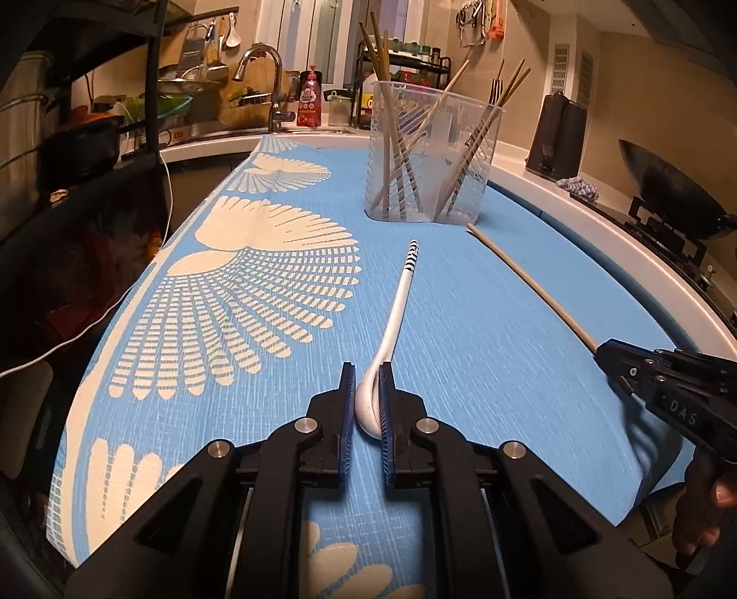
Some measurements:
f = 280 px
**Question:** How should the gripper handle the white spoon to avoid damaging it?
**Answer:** Grip it gently and lift slowly

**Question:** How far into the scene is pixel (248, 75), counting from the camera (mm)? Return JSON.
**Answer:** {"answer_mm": 759}

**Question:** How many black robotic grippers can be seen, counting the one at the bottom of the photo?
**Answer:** Two

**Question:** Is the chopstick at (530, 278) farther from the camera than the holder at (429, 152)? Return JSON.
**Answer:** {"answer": false}

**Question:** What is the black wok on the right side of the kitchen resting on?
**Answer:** The black wok is resting on the gas stove.

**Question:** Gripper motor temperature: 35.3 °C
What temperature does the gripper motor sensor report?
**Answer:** 35.3 °C

